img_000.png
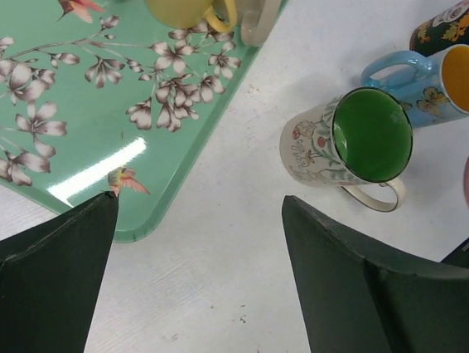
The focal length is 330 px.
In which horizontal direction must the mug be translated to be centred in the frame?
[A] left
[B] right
A
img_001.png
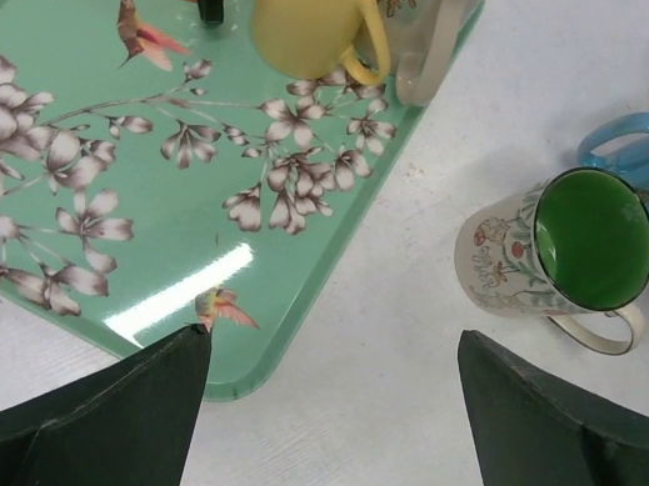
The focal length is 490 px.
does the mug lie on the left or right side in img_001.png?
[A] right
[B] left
A
